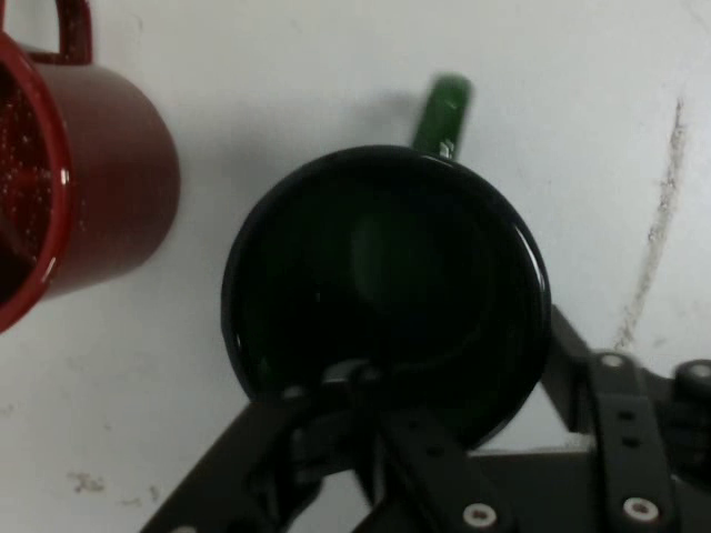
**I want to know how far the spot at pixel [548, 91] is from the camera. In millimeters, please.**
239

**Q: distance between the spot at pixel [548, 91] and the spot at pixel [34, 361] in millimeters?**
226

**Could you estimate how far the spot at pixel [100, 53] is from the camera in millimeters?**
252

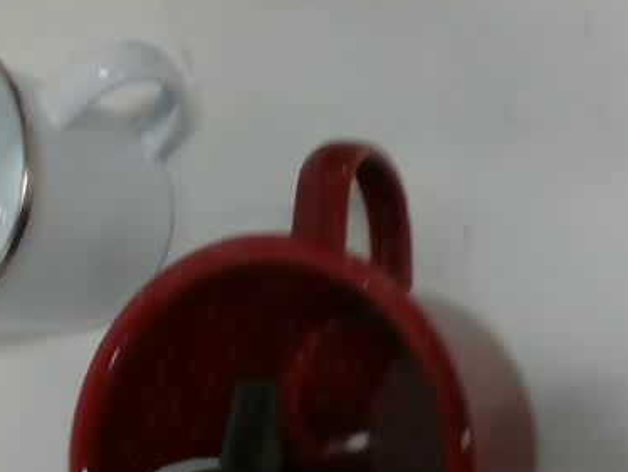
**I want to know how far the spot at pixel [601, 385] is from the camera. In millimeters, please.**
267

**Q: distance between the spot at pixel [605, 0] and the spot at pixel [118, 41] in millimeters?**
160

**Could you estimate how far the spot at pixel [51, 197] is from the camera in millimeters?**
263

